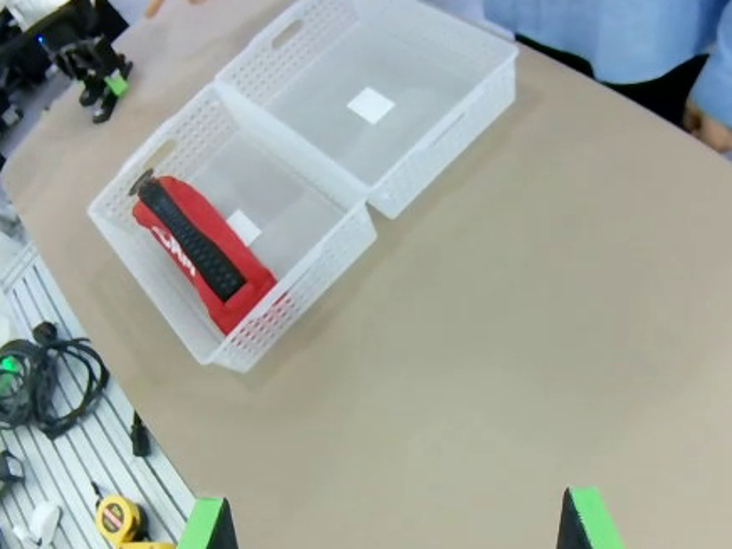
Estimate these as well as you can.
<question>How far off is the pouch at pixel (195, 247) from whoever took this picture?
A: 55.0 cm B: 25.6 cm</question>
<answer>A</answer>
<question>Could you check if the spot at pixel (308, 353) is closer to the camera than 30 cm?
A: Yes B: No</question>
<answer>B</answer>
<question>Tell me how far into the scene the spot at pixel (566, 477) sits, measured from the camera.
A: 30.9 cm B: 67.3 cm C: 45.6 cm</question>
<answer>C</answer>
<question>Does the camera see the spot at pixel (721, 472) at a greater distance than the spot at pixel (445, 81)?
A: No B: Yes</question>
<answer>A</answer>
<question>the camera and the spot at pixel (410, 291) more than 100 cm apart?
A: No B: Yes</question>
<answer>A</answer>
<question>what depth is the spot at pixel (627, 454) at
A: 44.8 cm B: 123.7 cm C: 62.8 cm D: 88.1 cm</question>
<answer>A</answer>
